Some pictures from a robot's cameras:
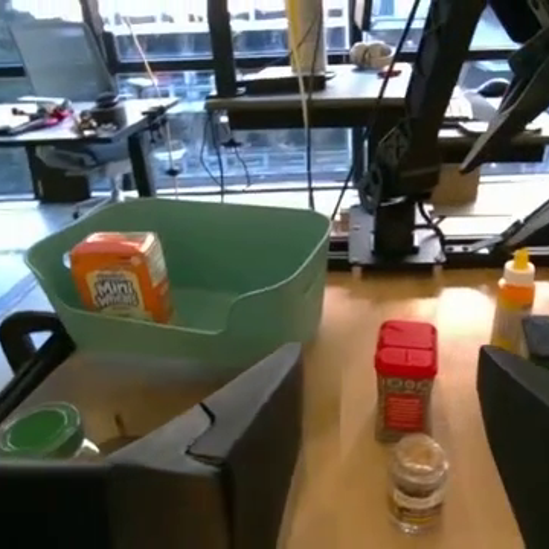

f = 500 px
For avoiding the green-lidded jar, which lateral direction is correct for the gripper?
right
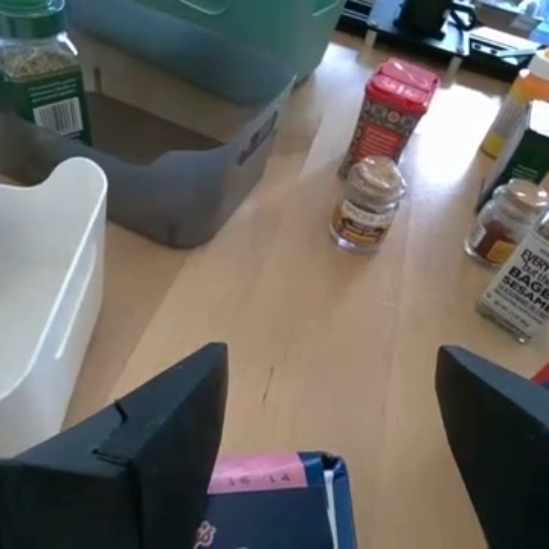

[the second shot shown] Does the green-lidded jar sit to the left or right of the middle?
left
